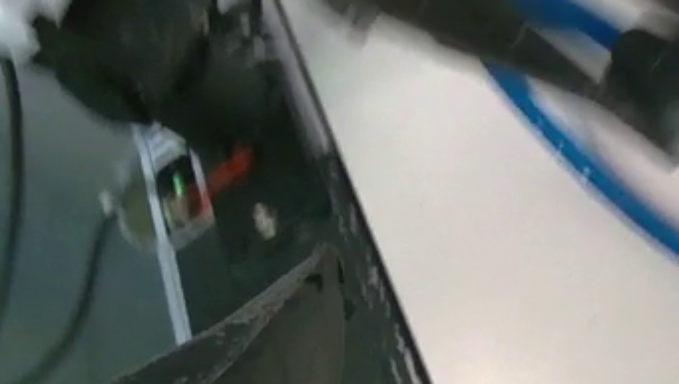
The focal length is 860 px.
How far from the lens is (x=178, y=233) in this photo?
561 mm

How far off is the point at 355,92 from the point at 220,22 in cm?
13.8

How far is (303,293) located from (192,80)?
397mm

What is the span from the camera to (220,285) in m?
0.522

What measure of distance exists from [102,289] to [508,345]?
28.7cm

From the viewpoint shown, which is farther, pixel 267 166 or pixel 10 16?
pixel 267 166

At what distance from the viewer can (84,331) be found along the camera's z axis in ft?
1.894

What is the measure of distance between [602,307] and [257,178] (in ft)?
0.779

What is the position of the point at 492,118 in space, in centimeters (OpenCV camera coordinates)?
(8.3, -4.0, 46.0)

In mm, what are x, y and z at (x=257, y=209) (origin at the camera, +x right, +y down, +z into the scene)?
(-45, 10, 529)

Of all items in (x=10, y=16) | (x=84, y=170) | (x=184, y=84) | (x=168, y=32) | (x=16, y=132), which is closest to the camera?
(x=10, y=16)

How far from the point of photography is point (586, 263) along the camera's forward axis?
39.3cm

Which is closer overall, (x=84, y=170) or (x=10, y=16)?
(x=10, y=16)

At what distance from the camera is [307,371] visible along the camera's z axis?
0.123 m

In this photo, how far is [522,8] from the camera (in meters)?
0.177

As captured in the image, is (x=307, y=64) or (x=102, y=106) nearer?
(x=102, y=106)

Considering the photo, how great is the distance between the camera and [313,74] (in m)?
0.556

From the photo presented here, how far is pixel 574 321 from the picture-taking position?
38.6 centimetres

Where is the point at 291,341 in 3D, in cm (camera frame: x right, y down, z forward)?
(-0.6, 1.9, 11.4)

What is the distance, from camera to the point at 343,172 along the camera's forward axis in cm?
50.9

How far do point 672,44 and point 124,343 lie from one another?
42.8 centimetres

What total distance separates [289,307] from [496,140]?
35.0 centimetres

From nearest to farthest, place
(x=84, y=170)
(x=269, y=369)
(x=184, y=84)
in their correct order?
1. (x=269, y=369)
2. (x=184, y=84)
3. (x=84, y=170)
